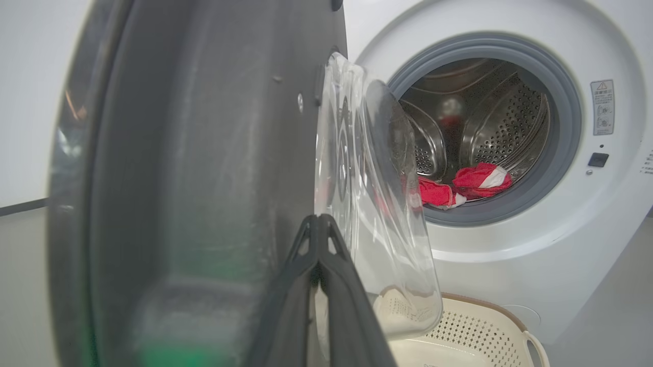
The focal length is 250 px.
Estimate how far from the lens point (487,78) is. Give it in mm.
611mm
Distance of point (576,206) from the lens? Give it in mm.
386mm
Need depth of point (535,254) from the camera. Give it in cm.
43.0cm
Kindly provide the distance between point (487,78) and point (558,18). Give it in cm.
33.8cm
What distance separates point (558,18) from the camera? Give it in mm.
296mm
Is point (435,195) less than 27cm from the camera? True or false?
false
